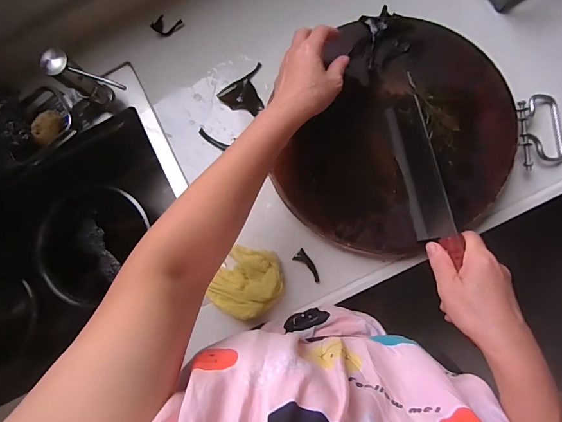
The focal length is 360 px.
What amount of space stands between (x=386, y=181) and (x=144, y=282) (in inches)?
12.69

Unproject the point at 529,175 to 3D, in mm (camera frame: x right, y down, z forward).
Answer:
(325, -46, 504)

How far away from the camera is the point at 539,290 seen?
3.001 ft

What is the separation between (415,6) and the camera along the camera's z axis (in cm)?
56.8

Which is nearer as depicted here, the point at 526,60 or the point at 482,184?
the point at 482,184

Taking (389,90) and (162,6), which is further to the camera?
(162,6)

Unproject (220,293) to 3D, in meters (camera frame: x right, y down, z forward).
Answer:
(-0.084, 0.113, 0.488)

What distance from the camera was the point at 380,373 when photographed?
1.077ft

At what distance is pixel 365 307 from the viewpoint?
113.1 centimetres

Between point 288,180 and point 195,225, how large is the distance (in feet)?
0.624

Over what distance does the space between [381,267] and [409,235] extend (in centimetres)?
7.0

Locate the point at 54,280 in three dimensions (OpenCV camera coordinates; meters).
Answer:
(-0.420, 0.128, 0.626)

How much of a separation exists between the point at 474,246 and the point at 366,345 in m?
0.144

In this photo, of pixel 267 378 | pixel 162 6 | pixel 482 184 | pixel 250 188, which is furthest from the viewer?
pixel 162 6

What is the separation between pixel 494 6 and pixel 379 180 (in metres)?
0.310

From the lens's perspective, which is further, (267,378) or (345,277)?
(345,277)

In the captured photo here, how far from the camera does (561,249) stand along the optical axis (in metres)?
0.831

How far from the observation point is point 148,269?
0.282 meters

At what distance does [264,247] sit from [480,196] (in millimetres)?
276

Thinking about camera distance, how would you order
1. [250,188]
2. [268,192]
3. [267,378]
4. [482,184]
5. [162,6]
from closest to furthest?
[267,378] → [250,188] → [482,184] → [268,192] → [162,6]

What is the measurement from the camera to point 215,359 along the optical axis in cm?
27.4

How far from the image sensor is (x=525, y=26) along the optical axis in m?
0.530

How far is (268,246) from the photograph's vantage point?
0.505m
